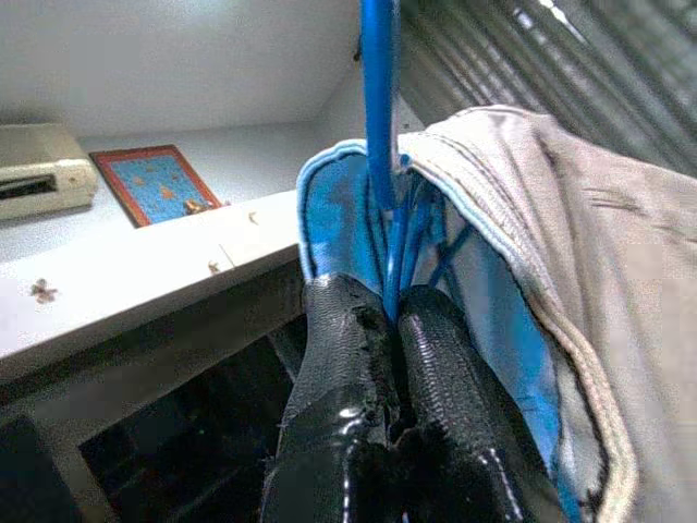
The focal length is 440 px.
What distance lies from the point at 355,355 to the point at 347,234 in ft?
0.18

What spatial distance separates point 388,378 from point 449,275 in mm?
67

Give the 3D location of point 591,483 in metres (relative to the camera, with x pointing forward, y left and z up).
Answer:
(0.077, -0.043, -0.040)

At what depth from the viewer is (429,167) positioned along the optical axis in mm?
94

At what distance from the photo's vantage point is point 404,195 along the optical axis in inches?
3.72

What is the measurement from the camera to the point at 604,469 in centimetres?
7.6

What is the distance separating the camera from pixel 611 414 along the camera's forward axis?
0.07 m

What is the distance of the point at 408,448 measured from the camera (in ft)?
0.19

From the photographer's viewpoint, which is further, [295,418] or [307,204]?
[307,204]

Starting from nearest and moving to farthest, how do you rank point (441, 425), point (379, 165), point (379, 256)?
point (441, 425) → point (379, 165) → point (379, 256)

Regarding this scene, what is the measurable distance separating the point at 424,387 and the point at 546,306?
3.3 cm

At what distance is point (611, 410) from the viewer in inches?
2.98

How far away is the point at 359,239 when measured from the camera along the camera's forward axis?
4.55 inches

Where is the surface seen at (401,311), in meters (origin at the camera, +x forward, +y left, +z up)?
(0.083, -0.010, -0.010)

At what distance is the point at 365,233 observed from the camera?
0.377ft

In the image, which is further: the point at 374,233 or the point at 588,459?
the point at 374,233

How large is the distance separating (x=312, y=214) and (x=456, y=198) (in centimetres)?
4.2

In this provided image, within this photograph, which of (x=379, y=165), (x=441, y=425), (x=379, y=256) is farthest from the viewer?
(x=379, y=256)

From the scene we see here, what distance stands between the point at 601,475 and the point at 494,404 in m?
0.03

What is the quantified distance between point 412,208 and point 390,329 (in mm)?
32

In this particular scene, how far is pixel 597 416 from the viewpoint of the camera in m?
0.07

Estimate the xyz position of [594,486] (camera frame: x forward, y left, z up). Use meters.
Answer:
(0.077, -0.043, -0.041)
